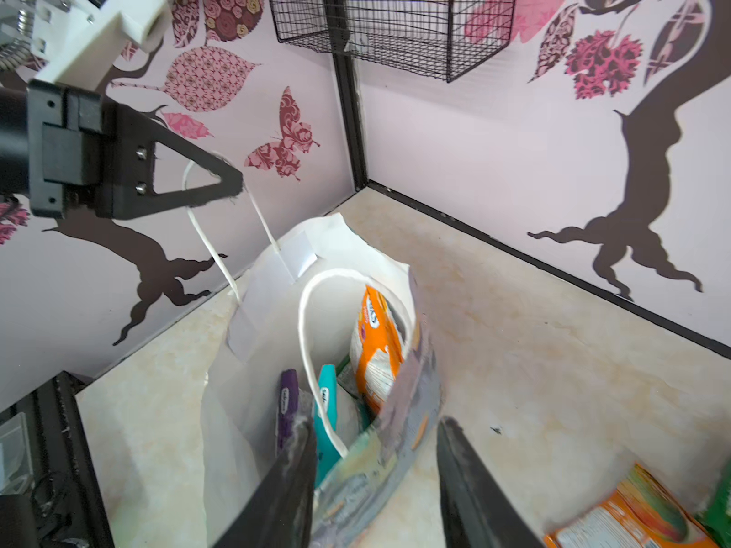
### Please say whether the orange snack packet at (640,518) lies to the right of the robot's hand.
yes

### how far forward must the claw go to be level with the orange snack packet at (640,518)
0.102 metres

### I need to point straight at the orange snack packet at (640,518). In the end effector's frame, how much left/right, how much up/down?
right by 0.271 metres / down by 0.269 metres

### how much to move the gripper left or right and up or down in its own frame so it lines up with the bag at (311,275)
left by 0.063 metres / down by 0.075 metres

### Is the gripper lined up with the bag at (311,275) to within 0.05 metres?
no

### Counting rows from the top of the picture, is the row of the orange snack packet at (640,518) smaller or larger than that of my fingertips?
larger

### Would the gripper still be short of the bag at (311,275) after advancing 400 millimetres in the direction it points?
no

